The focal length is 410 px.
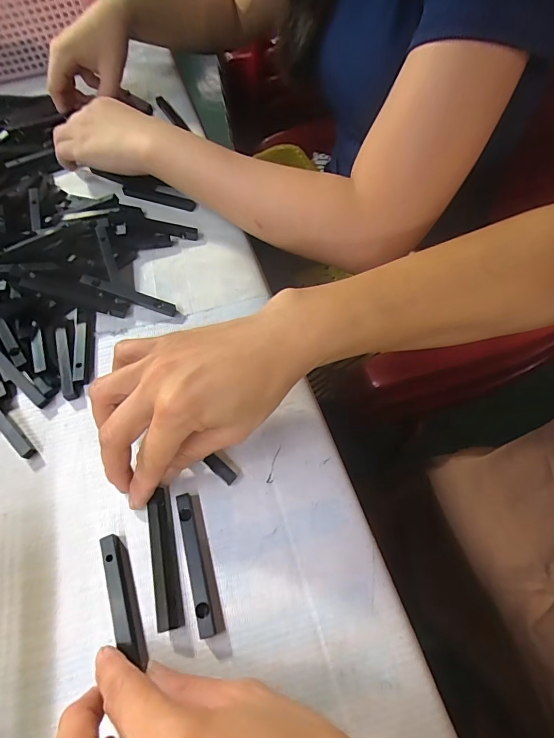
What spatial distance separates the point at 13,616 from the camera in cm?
22.4

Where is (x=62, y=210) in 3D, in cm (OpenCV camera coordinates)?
(-19.8, -14.7, 37.8)

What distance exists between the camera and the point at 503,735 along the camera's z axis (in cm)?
30.4

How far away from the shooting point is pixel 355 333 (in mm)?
237

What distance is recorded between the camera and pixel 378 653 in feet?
0.692

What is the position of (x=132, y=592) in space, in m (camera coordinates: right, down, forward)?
(-0.081, 0.125, 0.228)

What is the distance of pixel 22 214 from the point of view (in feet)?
1.165

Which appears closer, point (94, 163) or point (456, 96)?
point (456, 96)

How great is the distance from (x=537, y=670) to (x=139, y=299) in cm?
42.6

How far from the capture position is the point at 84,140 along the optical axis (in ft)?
1.162

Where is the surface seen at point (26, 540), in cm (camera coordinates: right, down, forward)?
(-14.9, 10.2, 24.3)

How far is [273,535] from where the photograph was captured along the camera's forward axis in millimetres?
242

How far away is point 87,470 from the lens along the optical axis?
263 millimetres

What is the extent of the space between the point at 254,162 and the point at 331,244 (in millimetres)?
93

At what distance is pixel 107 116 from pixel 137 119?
0.028 m

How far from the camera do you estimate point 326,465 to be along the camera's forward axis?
263mm

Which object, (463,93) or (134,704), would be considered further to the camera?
(463,93)

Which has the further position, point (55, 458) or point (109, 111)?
point (109, 111)

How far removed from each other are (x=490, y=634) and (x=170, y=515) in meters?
0.287

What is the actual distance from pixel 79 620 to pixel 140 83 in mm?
574

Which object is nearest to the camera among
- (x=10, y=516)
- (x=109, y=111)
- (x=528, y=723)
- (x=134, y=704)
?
(x=134, y=704)

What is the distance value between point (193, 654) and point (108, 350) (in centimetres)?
20.8

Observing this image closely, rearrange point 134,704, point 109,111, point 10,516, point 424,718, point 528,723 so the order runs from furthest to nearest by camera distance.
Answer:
point 109,111 > point 528,723 > point 10,516 > point 424,718 > point 134,704
